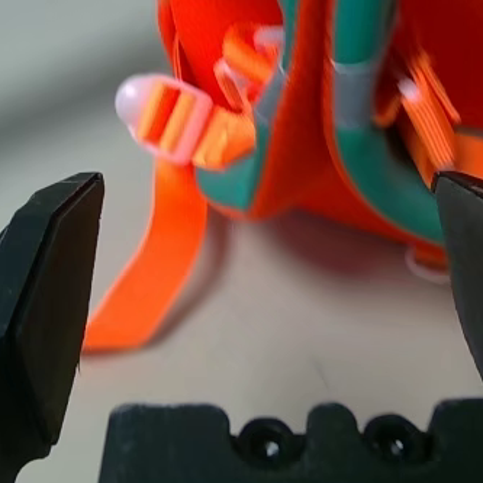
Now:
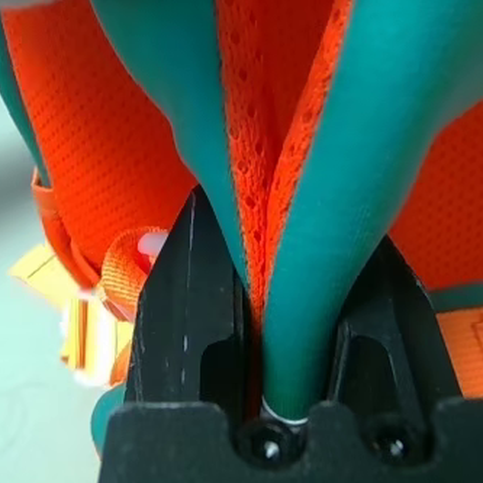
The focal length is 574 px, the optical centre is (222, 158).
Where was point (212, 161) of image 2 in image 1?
moved
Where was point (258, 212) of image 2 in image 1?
moved
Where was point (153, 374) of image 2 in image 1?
on the gripper
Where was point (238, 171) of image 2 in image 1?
moved
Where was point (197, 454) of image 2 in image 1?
on the gripper
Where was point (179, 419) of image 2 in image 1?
on the gripper
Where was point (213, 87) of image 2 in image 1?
moved
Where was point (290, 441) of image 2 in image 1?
on the gripper
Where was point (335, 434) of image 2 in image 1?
on the gripper
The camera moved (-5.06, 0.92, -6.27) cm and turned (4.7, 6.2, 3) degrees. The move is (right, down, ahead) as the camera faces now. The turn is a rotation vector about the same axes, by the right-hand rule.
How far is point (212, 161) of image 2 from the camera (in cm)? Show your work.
Match in image 1: it moved, so can't triangulate
Estimated depth ≈ 8.3 cm
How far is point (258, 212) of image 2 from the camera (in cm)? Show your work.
Match in image 1: it moved, so can't triangulate
Estimated depth ≈ 8.2 cm
